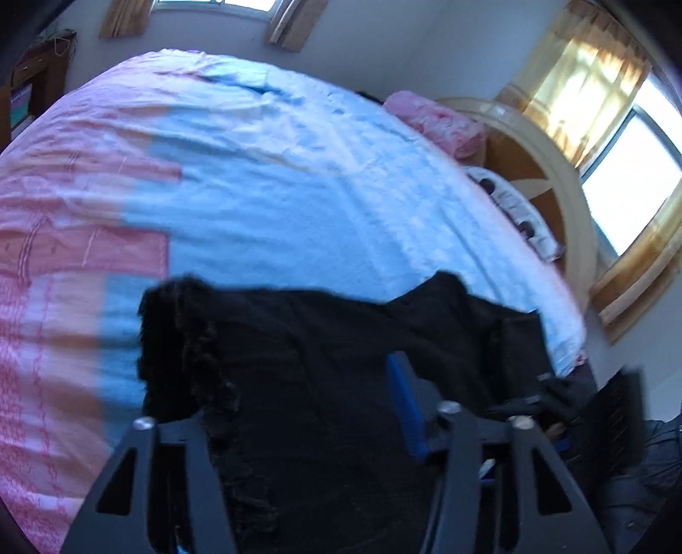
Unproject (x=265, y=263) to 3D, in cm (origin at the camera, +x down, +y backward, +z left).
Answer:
(-2.3, -21.2, 5.6)

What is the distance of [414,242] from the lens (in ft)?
1.165

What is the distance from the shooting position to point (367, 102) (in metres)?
1.108

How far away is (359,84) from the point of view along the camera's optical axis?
5.892 feet

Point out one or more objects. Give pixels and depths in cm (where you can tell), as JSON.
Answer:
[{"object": "headboard", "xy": [550, 188]}, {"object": "bed", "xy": [264, 179], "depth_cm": 28.2}, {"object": "pink pillow", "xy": [439, 124], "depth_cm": 109.6}, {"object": "black pants", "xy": [324, 362], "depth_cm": 16.8}]

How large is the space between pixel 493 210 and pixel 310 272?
97.7 cm

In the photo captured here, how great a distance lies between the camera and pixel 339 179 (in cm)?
36.4

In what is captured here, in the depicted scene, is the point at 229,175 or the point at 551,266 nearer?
the point at 229,175

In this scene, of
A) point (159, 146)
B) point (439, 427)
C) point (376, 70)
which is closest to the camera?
point (439, 427)

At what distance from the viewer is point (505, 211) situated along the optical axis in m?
0.934

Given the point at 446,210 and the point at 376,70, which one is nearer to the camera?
the point at 446,210

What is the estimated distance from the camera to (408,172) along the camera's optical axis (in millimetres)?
551

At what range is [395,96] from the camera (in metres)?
1.195

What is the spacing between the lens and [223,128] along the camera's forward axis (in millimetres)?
305

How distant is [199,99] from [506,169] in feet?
5.181

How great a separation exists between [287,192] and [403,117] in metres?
1.275

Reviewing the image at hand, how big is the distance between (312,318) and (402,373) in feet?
0.329

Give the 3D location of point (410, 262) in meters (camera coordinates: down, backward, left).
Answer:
(-0.037, -0.318, -0.097)
